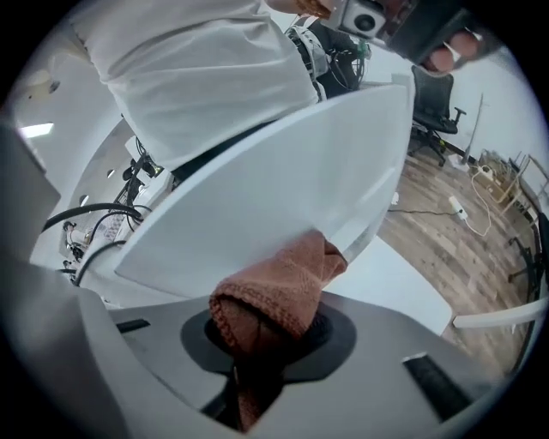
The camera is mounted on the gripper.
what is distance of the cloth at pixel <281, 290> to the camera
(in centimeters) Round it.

7 cm.

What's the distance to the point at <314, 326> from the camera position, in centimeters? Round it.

It's 6 cm away.

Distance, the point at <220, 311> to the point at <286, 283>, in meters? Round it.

approx 0.04 m

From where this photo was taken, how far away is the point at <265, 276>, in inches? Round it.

3 in from the camera.

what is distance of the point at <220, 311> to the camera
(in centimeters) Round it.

It's 6 cm away.

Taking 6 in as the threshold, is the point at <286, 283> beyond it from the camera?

no

